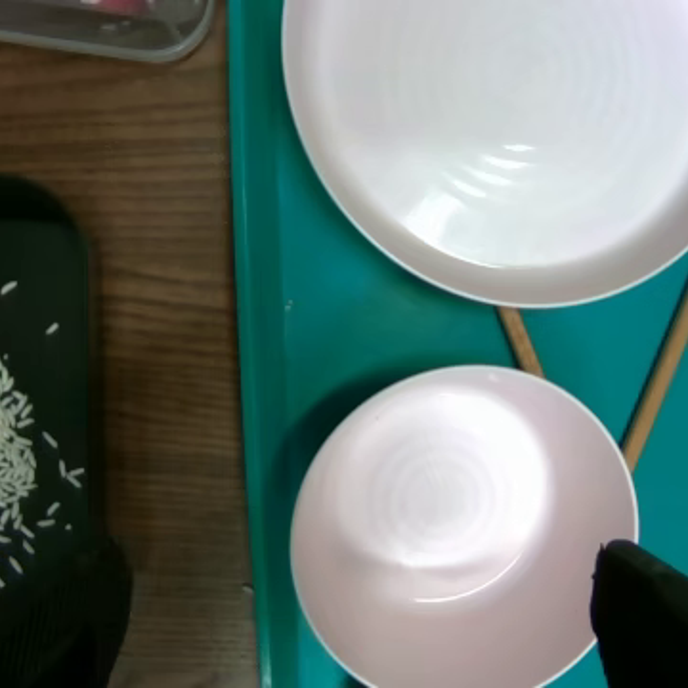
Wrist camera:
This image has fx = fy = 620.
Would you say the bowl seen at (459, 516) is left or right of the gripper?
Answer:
Right
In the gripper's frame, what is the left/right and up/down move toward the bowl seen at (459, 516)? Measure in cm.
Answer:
Right 3.8 cm, down 10.0 cm
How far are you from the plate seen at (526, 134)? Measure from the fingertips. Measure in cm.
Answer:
20.0 cm
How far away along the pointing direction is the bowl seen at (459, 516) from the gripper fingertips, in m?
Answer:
0.124 m
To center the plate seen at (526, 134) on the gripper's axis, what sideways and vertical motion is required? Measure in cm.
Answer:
Right 6.4 cm, up 3.9 cm
